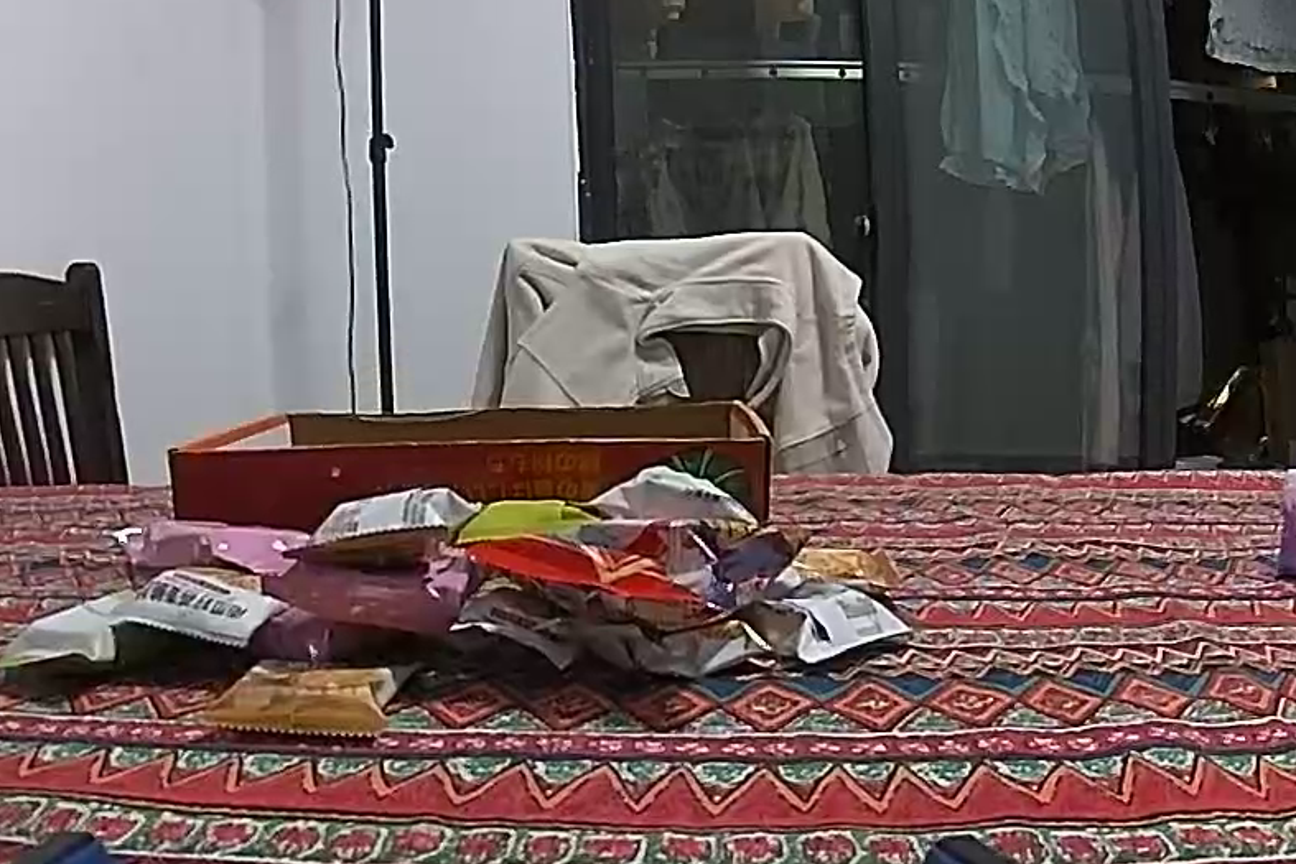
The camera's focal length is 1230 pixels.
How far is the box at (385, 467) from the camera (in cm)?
66.3
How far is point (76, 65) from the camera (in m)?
1.47
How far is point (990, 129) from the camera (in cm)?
248.9
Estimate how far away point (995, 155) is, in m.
2.50
